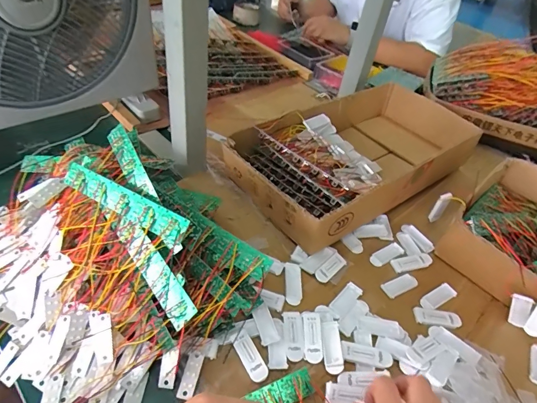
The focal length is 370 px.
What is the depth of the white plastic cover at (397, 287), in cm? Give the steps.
Endpoints: (384, 293), (414, 277)
Actual span ≈ 4.5 cm
Span in pixels = √((414 - 384)² + (293 - 277)²) = 34 px
Depth = focal length · actual span / span in pixels = 370 · 4.5 / 34 = 49.0 cm
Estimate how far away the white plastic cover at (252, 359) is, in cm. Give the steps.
Endpoints: (237, 334), (263, 381)
Actual span ≈ 5.7 cm
Span in pixels = √((263 - 237)² + (381 - 334)²) = 54 px
Depth = focal length · actual span / span in pixels = 370 · 5.7 / 54 = 39.1 cm
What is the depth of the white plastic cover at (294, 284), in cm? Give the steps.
Endpoints: (292, 263), (294, 306)
Actual span ≈ 5.5 cm
Span in pixels = √((294 - 292)² + (306 - 263)²) = 43 px
Depth = focal length · actual span / span in pixels = 370 · 5.5 / 43 = 47.3 cm
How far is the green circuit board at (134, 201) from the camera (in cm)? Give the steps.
Endpoints: (65, 173), (183, 237)
Actual span ≈ 13.8 cm
Span in pixels = √((183 - 65)² + (237 - 173)²) = 134 px
Depth = focal length · actual span / span in pixels = 370 · 13.8 / 134 = 38.1 cm
